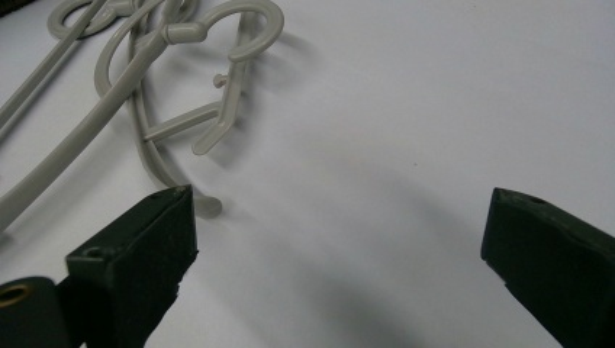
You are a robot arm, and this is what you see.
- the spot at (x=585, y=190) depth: 6.3 in
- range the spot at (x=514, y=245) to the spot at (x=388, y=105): 5.5 in
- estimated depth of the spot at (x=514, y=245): 3.1 in
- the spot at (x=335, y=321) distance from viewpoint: 5.5 in
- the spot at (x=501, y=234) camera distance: 3.2 in
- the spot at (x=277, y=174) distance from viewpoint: 7.1 in
